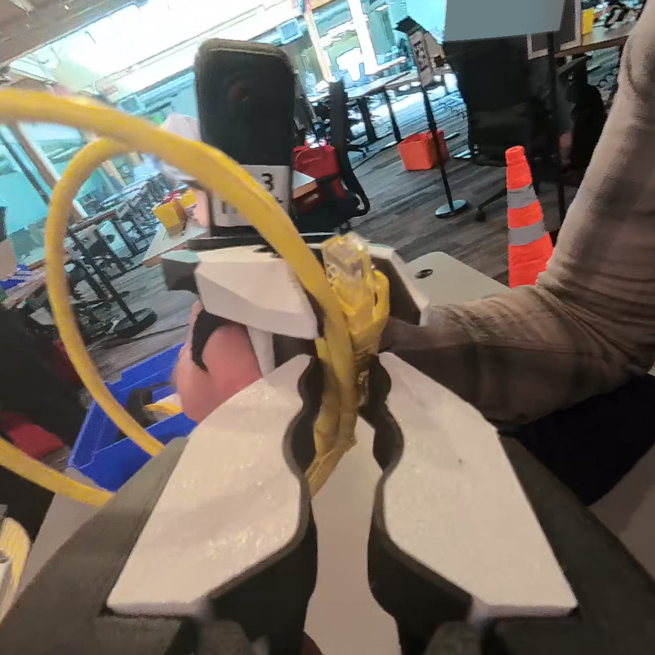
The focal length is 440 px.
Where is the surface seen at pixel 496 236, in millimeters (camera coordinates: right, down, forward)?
(1000, -507, 2692)

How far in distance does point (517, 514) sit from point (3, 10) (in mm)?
7314

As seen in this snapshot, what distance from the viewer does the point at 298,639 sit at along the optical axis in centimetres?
29.0

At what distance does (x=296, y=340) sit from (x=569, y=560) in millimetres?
117

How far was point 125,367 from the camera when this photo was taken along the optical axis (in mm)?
3266

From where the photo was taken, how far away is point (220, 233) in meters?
0.250

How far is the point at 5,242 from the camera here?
329.8 centimetres

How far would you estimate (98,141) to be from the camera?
4.94 inches

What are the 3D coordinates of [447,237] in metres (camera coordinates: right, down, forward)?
(0.781, -0.546, 2.951)

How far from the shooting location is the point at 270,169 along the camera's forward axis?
239mm

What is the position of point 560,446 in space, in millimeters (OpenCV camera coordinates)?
(203, 105, 367)

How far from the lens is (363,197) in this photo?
2717mm

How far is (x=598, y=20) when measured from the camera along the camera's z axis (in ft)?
8.919

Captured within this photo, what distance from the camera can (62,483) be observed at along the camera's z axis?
0.136 metres

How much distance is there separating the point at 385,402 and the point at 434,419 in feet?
0.040
